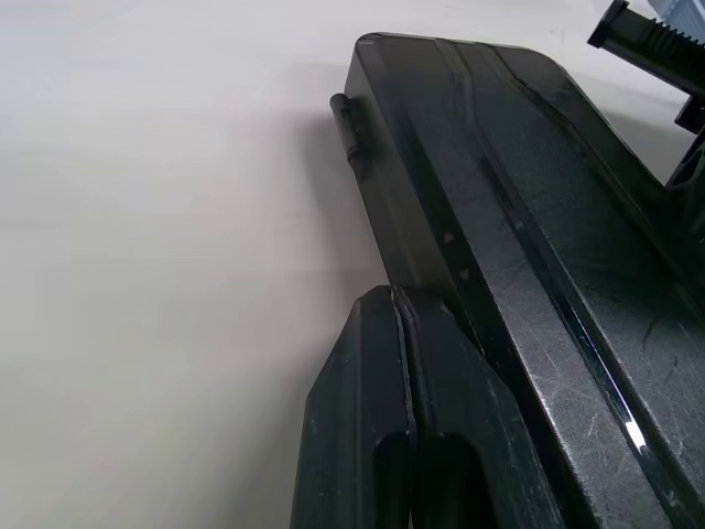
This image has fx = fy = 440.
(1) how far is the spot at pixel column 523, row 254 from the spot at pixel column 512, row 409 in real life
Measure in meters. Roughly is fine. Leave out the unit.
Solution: 0.04
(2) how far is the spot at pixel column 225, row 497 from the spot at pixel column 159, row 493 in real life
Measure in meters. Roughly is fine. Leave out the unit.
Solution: 0.01
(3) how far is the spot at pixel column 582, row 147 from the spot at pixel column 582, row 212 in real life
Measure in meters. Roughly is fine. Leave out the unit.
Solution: 0.03
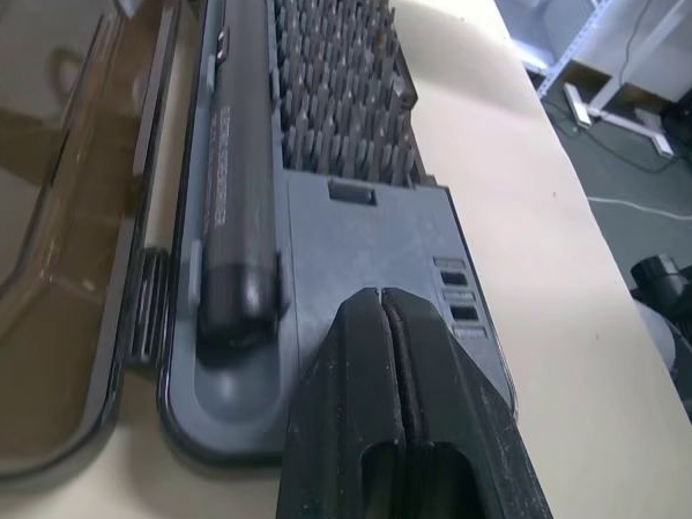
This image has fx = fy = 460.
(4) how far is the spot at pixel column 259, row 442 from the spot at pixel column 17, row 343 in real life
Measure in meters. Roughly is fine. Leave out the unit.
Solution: 0.05
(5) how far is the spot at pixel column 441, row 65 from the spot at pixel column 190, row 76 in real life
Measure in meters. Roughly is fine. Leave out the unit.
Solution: 0.13
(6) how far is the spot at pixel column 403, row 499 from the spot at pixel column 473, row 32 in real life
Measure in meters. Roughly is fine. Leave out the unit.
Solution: 0.28
